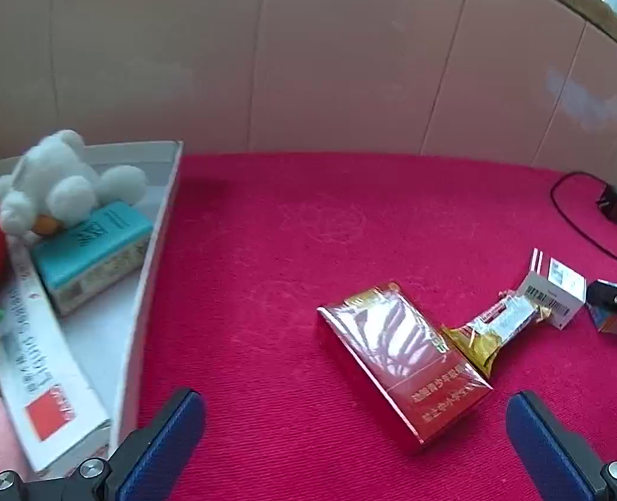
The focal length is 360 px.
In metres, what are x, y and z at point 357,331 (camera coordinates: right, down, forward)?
(0.023, 0.039, 0.172)

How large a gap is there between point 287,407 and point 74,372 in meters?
0.101

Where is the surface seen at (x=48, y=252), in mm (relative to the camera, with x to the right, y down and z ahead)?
(-156, -5, 177)

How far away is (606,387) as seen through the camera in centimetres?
17.3

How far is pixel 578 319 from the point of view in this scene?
0.731 feet

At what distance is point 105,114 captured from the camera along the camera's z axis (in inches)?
11.48

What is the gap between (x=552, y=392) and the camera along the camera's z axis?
17.2 cm

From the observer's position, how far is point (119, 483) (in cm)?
6.1

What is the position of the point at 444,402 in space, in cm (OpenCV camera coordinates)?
(6.1, 6.8, 14.5)

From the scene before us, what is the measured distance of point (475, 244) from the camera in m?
0.279

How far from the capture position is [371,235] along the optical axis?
0.271 m

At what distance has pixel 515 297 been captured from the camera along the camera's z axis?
0.199 meters

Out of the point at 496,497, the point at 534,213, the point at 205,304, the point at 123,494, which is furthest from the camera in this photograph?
the point at 534,213

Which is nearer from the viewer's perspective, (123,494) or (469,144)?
(123,494)

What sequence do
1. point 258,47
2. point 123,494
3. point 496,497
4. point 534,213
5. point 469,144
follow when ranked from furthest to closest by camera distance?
point 469,144 → point 534,213 → point 258,47 → point 496,497 → point 123,494

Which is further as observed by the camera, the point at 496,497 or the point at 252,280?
the point at 252,280

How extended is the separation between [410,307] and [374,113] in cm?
24.9

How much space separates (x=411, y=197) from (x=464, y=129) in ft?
0.494

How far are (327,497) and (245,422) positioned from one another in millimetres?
51

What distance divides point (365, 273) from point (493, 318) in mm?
89

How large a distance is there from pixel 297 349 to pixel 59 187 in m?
0.164

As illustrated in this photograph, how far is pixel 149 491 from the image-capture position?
0.068 metres

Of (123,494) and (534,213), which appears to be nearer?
(123,494)
